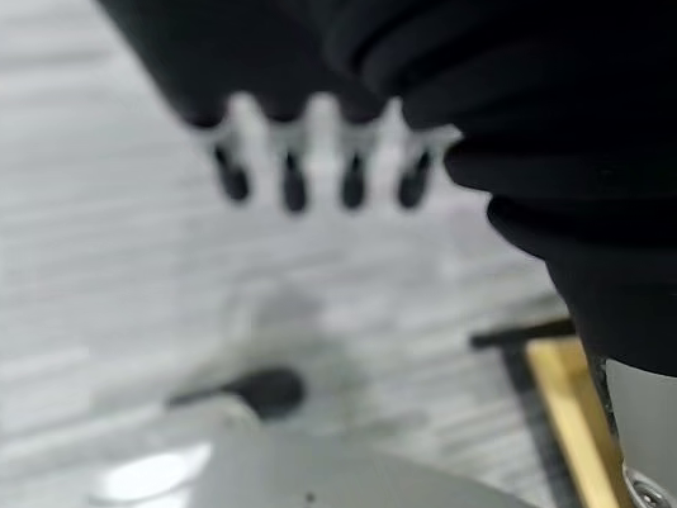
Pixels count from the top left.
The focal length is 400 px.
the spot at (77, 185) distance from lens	60.0 cm
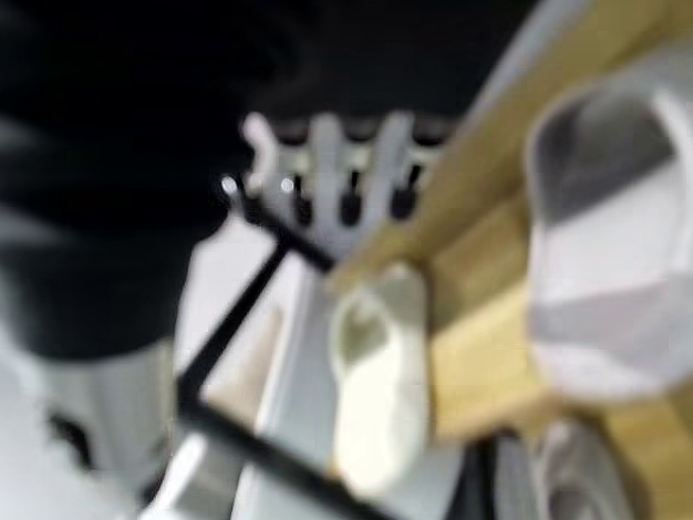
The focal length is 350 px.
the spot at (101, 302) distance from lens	7.6 cm
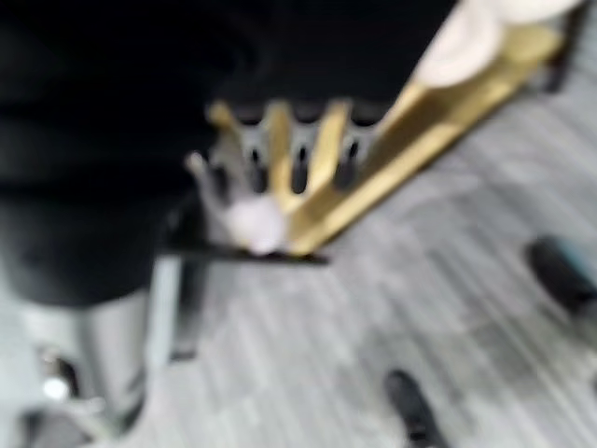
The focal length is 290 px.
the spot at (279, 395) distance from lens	84.9 cm
